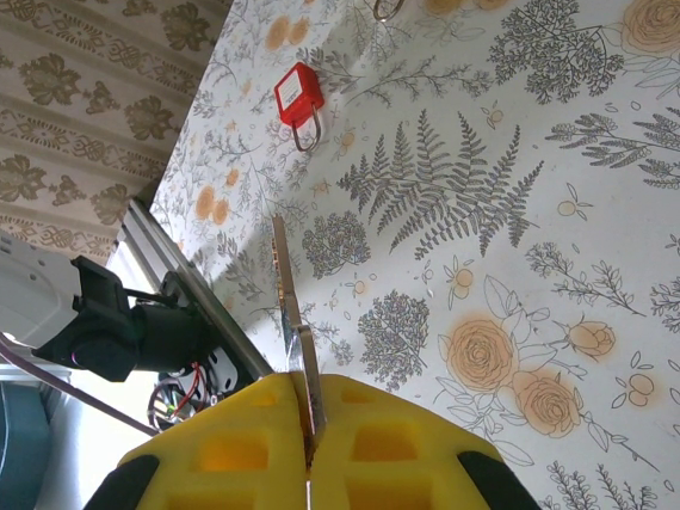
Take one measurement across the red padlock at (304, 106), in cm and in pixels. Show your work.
Physical size ≈ 4.2 cm
Endpoints: (279, 114), (324, 101)
Size in the image = √((324 − 279)² + (114 − 101)²) = 47 px
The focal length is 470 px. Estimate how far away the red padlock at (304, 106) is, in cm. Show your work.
Distance from the camera = focal length × physical size / size in the image = 470 × 4.2 / 47 = 42.0 cm
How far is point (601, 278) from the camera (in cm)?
22.0
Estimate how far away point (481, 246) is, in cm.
27.0
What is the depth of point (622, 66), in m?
0.234
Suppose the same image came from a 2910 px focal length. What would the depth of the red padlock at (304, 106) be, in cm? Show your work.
Distance from the camera = focal length × physical size / size in the image = 2910 × 4.2 / 47 = 260.0 cm
